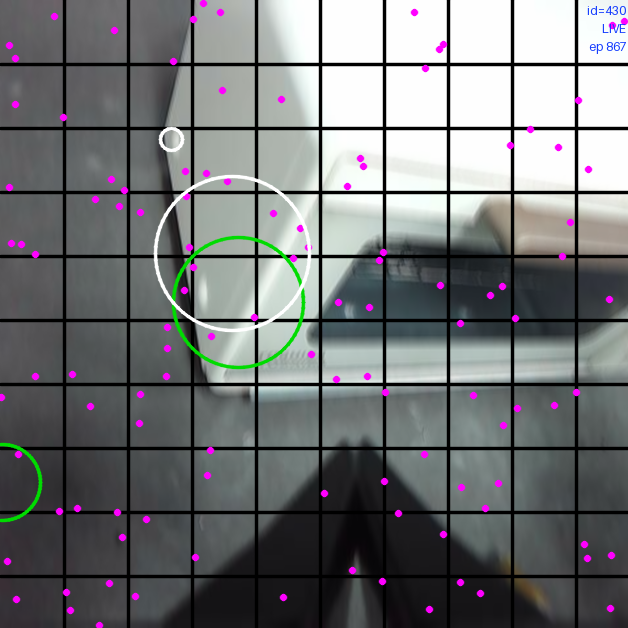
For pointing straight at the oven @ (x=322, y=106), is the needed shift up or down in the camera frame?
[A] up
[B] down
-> A
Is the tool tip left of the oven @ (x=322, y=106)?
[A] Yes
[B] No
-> B
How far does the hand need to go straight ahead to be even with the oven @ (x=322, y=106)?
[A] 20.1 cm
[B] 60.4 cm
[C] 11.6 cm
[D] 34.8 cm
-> C
